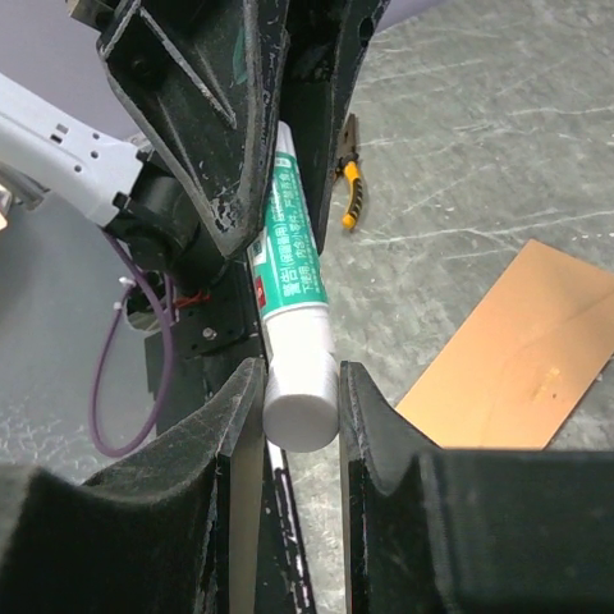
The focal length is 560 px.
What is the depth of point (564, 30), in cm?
59.7
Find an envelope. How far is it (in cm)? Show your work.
Pixel: (494, 395)
Edge pixels: (473, 311), (581, 396)
Size in the image = √((581 − 473)² + (396 − 311)²) = 137 px
Physical size ≈ 10.8 cm
Depth = focal length × physical size / size in the image = 560 × 10.8 / 137 = 44.1 cm
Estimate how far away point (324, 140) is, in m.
0.171
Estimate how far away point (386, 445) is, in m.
0.087
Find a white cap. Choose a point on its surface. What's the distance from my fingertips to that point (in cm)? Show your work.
Where the fingertips would meet: pixel (308, 374), depth ≈ 14.9 cm
White cap: pixel (302, 380), depth ≈ 13.3 cm
Ahead = object depth − fingertip depth = 13.3 − 14.9 = -1.6 cm
Right of the fingertips ≈ -0.1 cm
Down from the fingertips ≈ 0.0 cm
Distance = √(ahead² + right² + down²) = √((-1.6)² + (-0.1)² + 0.0²) = 1.6 cm
